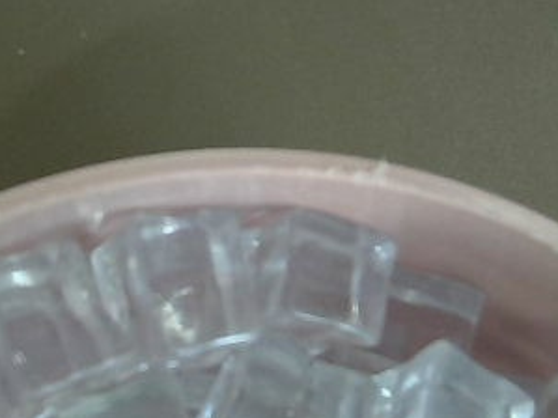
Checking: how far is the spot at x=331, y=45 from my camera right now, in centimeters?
It's roughly 22.4 centimeters from the lens.
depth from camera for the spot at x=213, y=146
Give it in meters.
Roughly 0.217 meters from the viewpoint.
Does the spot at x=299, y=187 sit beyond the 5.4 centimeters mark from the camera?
yes
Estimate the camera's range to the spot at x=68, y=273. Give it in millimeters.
I'd say 132 millimeters.
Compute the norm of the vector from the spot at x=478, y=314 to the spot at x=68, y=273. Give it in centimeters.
About 6.8 centimeters.
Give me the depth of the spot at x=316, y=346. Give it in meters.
It's roughly 0.148 meters from the lens.
